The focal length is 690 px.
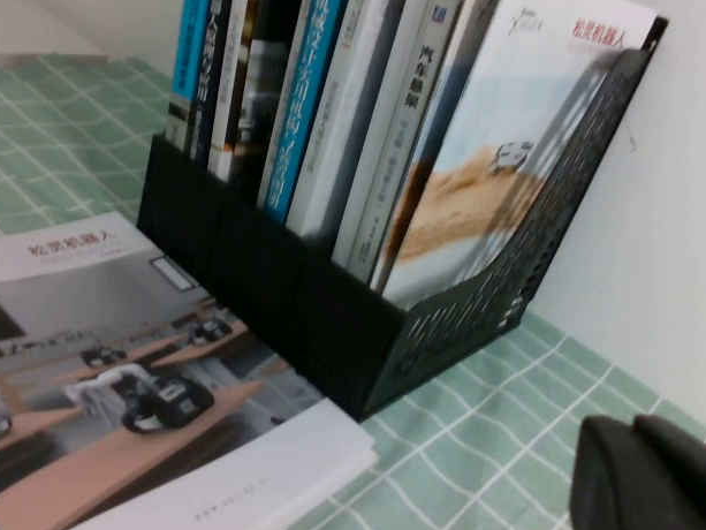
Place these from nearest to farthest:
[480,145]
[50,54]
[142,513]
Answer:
[142,513], [480,145], [50,54]

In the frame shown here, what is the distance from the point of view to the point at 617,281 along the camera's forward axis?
0.60 metres

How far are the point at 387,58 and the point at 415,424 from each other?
238 millimetres

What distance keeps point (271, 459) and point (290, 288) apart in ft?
0.38

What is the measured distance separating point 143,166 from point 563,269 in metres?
0.40

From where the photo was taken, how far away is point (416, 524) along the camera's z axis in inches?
15.59

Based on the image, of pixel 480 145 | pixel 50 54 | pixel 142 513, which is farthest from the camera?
pixel 50 54

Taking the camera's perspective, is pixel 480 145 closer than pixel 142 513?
No

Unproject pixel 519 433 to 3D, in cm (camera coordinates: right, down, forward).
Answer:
(11.8, 12.0, 49.6)

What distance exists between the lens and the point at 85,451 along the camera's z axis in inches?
14.30

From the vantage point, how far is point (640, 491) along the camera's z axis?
3.47 inches

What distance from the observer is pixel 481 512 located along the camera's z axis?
421 millimetres

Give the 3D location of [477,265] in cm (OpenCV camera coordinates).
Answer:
(9.4, 0.0, 52.7)

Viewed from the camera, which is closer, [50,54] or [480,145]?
[480,145]

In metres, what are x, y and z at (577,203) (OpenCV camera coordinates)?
(0.178, -0.049, 0.557)

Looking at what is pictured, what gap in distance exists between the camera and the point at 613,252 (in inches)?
23.34

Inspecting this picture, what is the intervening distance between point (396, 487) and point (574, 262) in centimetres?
29.6

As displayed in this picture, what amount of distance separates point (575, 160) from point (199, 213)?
0.28m

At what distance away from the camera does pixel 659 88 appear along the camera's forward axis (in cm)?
53.8

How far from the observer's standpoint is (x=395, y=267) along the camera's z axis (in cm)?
44.2

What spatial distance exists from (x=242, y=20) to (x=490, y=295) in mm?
259

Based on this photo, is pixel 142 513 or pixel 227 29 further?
pixel 227 29

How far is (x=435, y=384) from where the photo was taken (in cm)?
51.3
